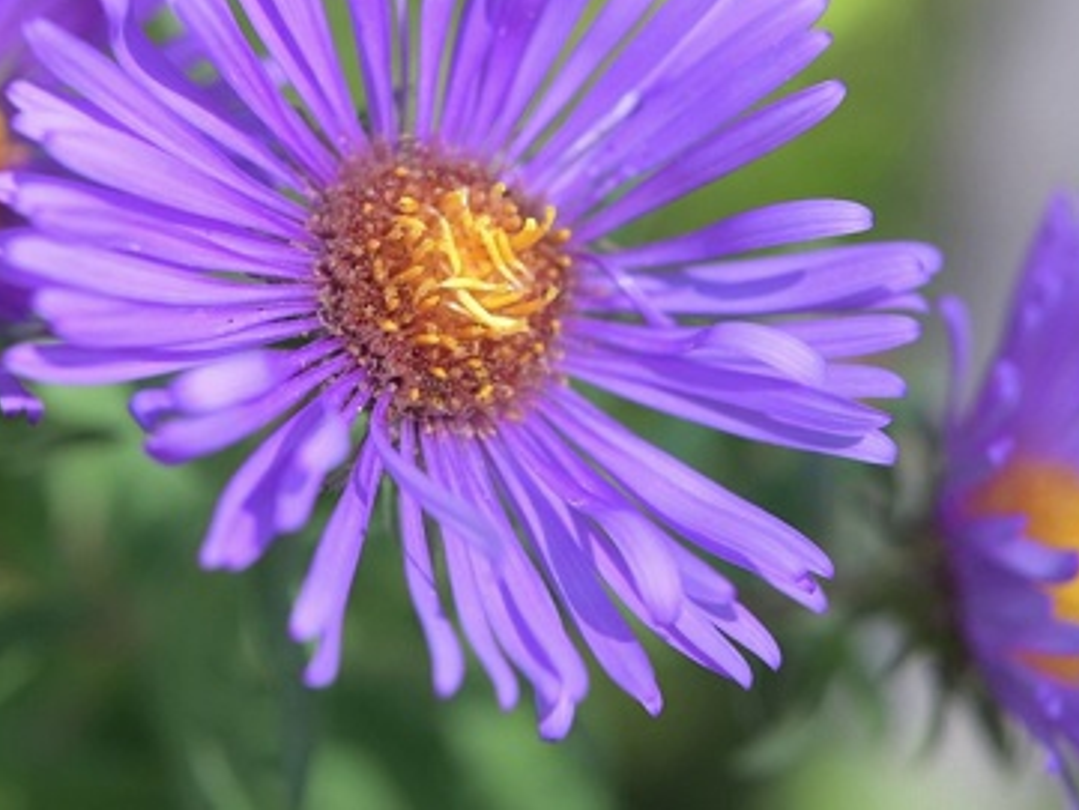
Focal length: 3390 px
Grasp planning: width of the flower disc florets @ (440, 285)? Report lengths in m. ~0.012 m
